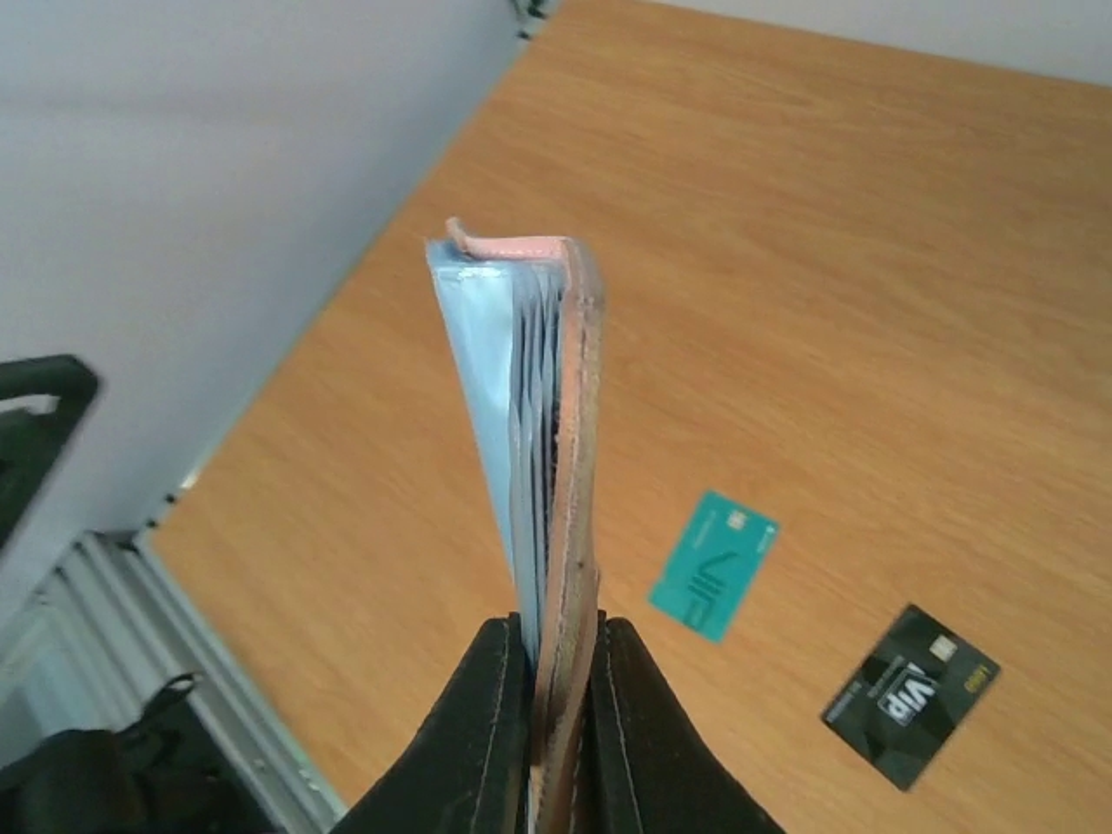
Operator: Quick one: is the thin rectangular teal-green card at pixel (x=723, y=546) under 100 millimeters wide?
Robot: Yes
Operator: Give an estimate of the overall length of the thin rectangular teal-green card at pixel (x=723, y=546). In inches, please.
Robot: 3.3 inches
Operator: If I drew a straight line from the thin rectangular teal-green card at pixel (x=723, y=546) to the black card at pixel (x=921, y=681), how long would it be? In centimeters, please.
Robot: 13.1 centimeters
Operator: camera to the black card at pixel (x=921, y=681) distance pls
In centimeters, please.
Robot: 37.4 centimeters
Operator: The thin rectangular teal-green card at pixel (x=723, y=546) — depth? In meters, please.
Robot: 0.442 meters
